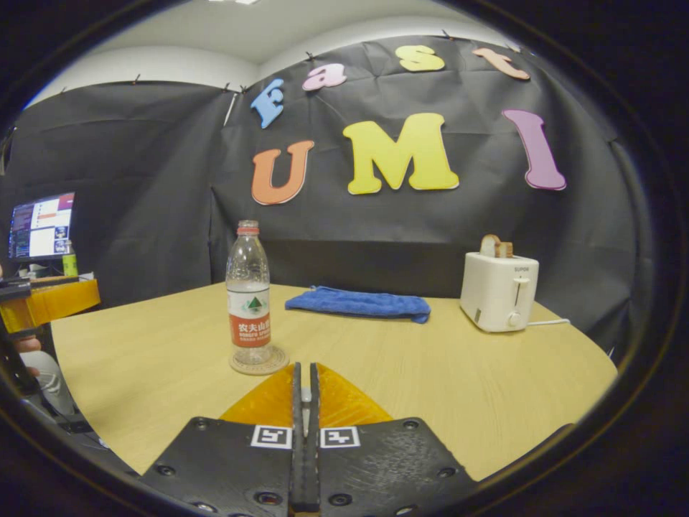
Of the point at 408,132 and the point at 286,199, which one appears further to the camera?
the point at 286,199

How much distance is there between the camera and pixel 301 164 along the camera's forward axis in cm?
80.5

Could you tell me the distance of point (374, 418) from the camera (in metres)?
0.076

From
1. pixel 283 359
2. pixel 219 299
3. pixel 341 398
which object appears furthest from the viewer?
pixel 219 299

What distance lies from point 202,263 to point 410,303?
3.189ft

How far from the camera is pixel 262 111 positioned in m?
0.915

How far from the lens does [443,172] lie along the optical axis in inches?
23.24

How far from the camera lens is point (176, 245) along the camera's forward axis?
2.894ft

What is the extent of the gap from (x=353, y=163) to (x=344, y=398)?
2.520 ft

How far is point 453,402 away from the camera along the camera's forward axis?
19.9 cm

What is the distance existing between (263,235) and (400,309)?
2.036ft

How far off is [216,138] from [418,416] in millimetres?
1513

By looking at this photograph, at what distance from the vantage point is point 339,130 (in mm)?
735

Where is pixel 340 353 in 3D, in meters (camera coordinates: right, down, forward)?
(-0.002, 0.174, 0.343)

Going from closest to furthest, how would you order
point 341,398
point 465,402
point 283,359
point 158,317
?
1. point 341,398
2. point 465,402
3. point 283,359
4. point 158,317

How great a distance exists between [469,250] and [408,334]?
340 mm

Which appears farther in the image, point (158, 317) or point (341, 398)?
point (158, 317)

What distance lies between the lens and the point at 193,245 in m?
0.947

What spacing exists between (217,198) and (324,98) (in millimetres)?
738

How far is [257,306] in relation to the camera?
277mm

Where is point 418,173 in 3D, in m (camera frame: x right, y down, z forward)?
(0.232, -0.288, 0.626)

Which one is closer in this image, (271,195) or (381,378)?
(381,378)

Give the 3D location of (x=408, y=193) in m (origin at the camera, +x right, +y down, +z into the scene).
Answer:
(0.198, -0.220, 0.649)
